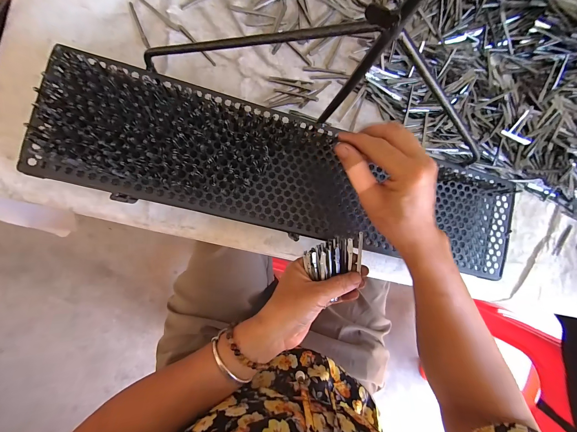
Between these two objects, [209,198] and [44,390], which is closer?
[209,198]

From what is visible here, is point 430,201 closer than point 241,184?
Yes

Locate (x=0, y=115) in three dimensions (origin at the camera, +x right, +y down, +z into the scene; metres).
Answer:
(-0.355, -0.124, 0.315)

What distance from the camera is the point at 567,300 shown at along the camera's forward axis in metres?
0.469

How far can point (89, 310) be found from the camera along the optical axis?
86.8 cm

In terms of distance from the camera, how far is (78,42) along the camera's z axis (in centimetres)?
33.3

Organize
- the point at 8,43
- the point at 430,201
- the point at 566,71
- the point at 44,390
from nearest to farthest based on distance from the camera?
the point at 430,201
the point at 8,43
the point at 566,71
the point at 44,390

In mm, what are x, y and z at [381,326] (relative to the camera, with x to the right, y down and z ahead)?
(173, 205, 475)

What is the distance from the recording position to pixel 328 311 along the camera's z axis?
1.422 ft

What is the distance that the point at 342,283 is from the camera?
28.6cm

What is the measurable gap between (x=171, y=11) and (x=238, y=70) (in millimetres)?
117

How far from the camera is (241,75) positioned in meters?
0.373

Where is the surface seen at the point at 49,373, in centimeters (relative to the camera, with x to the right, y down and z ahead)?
(-79.1, 52.1, 84.7)

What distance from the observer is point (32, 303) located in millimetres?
829

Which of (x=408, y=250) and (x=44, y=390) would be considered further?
(x=44, y=390)

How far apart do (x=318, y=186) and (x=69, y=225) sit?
486 mm

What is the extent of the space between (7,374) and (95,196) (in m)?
0.977

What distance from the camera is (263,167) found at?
31.1 centimetres

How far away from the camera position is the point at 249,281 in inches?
17.42

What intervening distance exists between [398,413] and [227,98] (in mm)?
1310

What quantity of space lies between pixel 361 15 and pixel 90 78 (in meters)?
0.386

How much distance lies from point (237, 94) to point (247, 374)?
356 mm

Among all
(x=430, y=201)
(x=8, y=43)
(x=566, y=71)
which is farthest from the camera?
(x=566, y=71)
